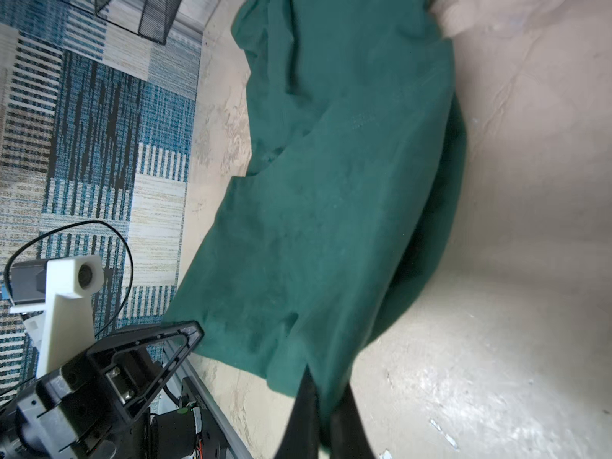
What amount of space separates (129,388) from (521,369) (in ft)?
0.908

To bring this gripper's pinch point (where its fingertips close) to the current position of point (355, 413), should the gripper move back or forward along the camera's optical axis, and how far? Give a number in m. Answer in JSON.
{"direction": "back", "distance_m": 0.027}

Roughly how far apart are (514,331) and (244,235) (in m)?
0.262

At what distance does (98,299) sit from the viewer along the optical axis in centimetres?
61.5

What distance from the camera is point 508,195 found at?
0.408 ft

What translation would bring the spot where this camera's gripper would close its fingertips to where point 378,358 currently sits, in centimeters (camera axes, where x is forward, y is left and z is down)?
(8.4, -4.6, 3.5)

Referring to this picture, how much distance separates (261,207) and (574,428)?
0.273m

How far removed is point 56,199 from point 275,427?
617mm

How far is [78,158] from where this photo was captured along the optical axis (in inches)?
22.89

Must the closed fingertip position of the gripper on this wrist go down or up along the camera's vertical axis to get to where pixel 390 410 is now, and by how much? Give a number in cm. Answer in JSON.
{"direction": "down", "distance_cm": 6.2}

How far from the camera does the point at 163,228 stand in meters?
0.684

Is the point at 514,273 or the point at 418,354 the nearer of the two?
the point at 514,273

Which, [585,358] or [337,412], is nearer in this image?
[337,412]

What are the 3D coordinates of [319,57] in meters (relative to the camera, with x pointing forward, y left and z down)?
(0.234, -0.013, -0.147)

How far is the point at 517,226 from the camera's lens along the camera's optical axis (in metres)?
0.120

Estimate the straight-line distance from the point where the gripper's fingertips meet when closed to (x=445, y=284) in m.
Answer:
0.094

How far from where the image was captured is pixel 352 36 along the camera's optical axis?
0.200 m

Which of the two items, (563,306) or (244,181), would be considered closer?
(563,306)

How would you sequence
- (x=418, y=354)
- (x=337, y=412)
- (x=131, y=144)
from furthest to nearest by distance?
1. (x=131, y=144)
2. (x=418, y=354)
3. (x=337, y=412)

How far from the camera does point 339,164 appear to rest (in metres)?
0.202

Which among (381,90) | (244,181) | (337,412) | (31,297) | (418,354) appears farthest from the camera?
(244,181)

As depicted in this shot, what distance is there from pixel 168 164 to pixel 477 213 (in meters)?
0.722

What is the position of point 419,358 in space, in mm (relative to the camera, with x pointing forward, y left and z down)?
(155, -70, 74)

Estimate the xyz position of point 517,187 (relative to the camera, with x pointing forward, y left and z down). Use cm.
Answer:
(12.1, -10.5, -2.0)

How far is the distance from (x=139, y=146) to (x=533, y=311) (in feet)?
2.509

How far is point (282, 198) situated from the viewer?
0.263 m

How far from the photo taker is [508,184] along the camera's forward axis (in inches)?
4.91
